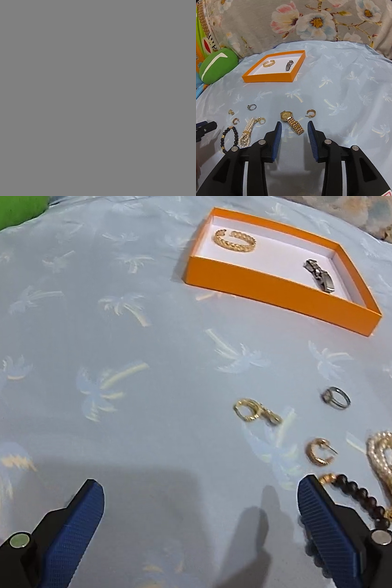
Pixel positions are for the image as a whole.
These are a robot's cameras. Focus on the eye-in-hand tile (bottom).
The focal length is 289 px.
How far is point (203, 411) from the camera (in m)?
0.168
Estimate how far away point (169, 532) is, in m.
0.121
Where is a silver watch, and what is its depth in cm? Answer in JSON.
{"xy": [319, 275], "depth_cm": 32.1}
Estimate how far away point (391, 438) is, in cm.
17.5
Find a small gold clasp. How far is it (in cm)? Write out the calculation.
Location: (255, 411)
Endpoints: (235, 402), (275, 426)
Size in pixels = sqrt((275 - 235)^2 + (426 - 402)^2) = 47 px
Physical size: about 2.8 cm
Distance = focal length * physical size / size in pixels = 289 * 2.8 / 47 = 17.2 cm
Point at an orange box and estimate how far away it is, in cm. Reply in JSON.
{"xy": [274, 292], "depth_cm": 25.4}
